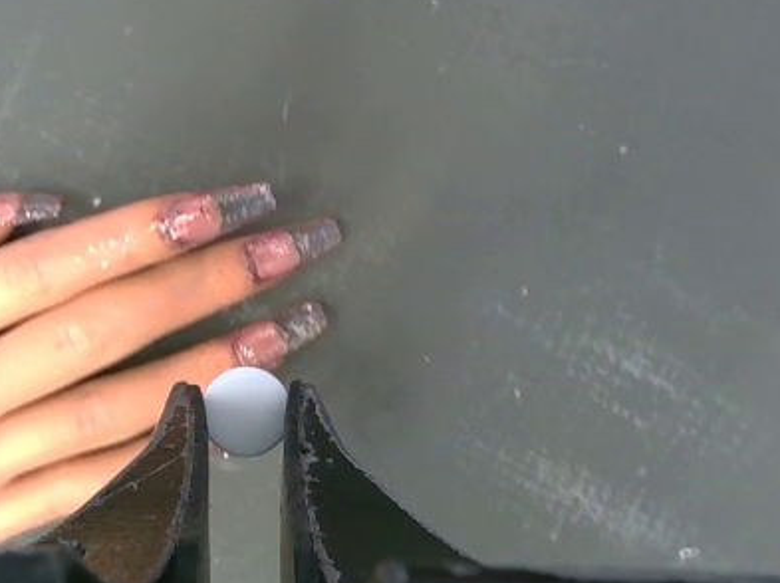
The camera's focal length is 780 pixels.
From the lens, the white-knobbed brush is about 13 cm away.
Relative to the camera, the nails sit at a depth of 17 cm.
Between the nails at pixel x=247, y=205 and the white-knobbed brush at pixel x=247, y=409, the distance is 5 cm.
